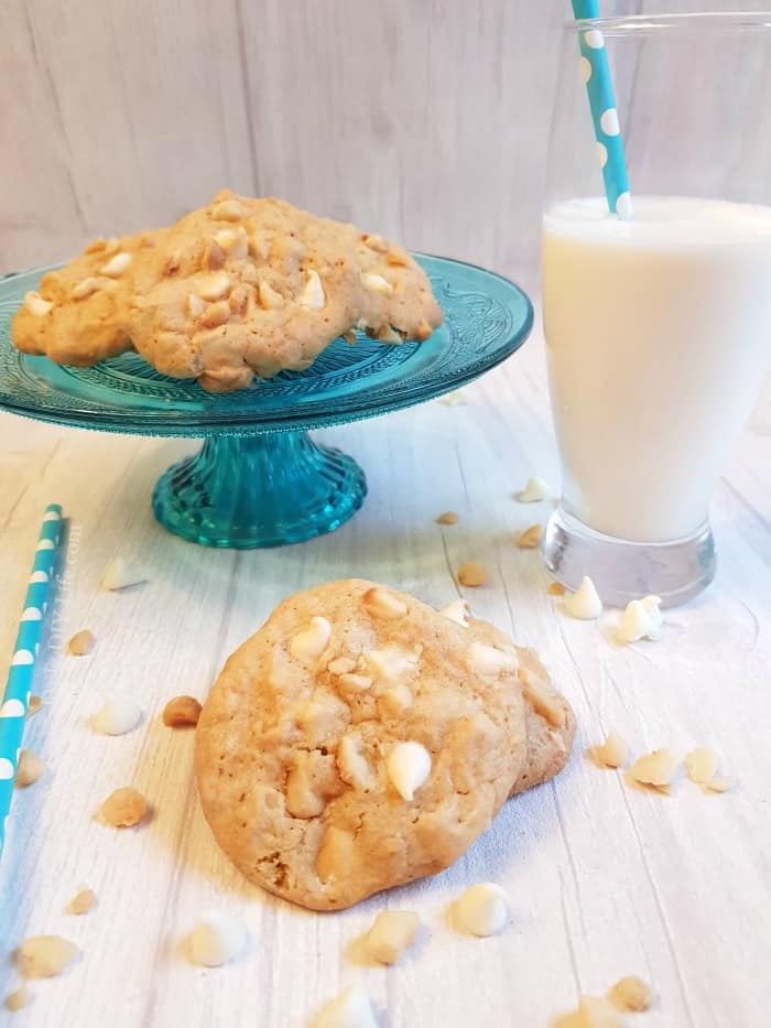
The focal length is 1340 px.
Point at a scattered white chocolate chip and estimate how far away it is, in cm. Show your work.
Location: (408, 768)
Edges: (405, 799), (410, 742)
Size in pixels = sqrt((410 - 405)**2 + (799 - 742)**2) = 57 px
True size ~ 1.3 cm
Depth = focal length * true size / size in pixels = 1340 * 1.3 / 57 = 30.6 cm
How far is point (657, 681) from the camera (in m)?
0.36
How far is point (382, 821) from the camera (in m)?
0.30
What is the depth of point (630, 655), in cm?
36.8
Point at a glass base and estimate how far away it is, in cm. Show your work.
Location: (258, 491)
Edges: (152, 500), (366, 480)
Size in pixels = sqrt((366 - 152)**2 + (500 - 480)**2) = 215 px
True size ~ 7.0 cm
Depth = focal length * true size / size in pixels = 1340 * 7.0 / 215 = 43.6 cm
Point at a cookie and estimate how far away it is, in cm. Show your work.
Location: (357, 745)
Edges: (218, 841), (506, 642)
Size in pixels = sqrt((506 - 218)**2 + (841 - 642)**2) = 350 px
True size ~ 8.0 cm
Depth = focal length * true size / size in pixels = 1340 * 8.0 / 350 = 30.6 cm
